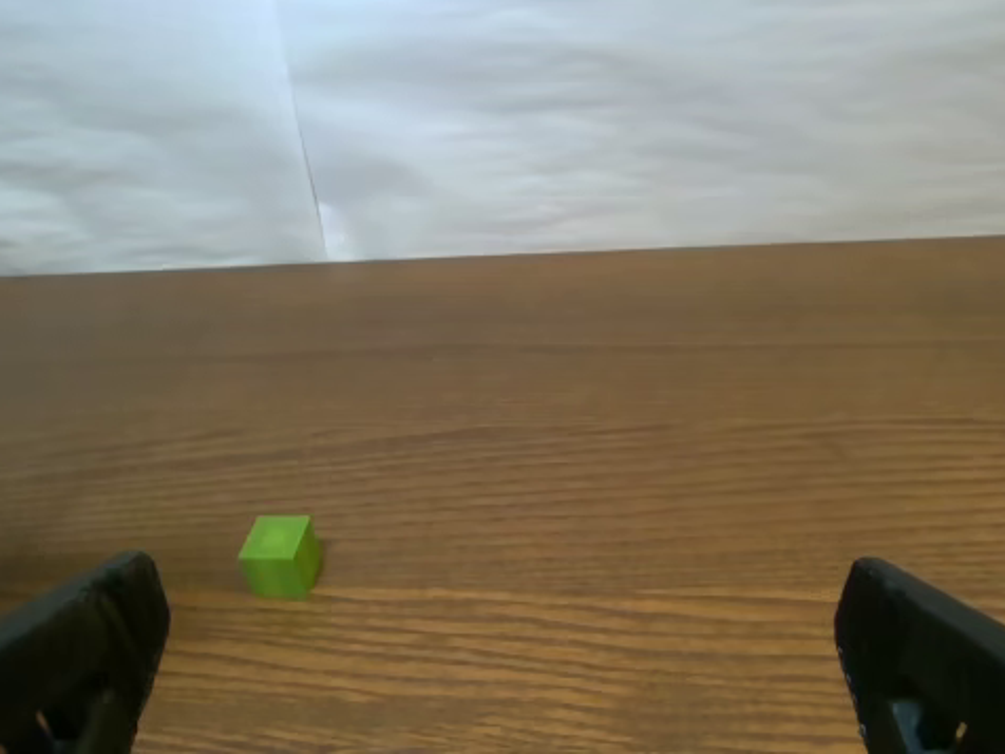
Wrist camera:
Input: What's the grasp width for the green cube at (279, 558)?
Output: Around 3.7 centimetres.
